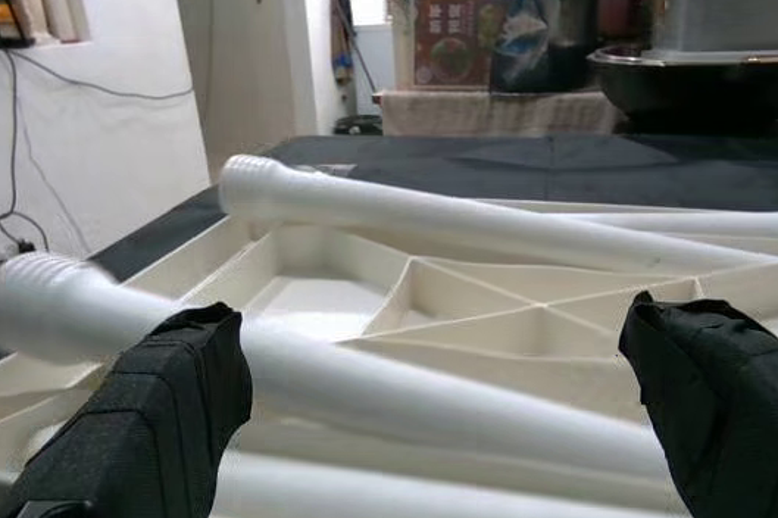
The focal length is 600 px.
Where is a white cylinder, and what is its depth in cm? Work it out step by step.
Pixel: (259, 189)
Edges: (221, 183), (771, 262)
Size in the image = sqrt((771 - 221)^2 + (262 - 183)^2) = 556 px
Real size ≈ 34.8 cm
Distance from the camera = focal length * real size / size in the image = 600 * 34.8 / 556 = 37.6 cm
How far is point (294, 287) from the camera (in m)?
0.402
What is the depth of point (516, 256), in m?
0.367
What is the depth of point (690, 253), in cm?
34.7
